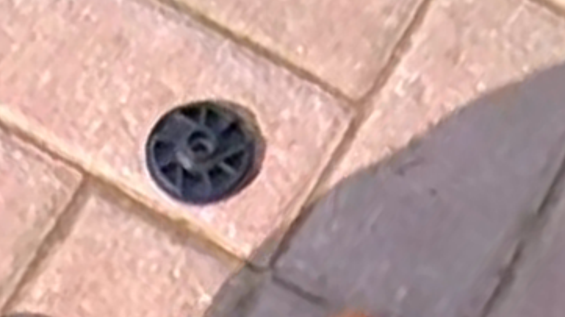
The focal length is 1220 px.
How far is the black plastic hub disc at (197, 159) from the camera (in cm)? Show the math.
Endpoints: (145, 151), (263, 151)
Physical size ≈ 5.7 cm
Size in the image = 263 − 145 = 118 px
Distance = focal length × physical size / size in the image = 1220 × 5.7 / 118 = 58.9 cm
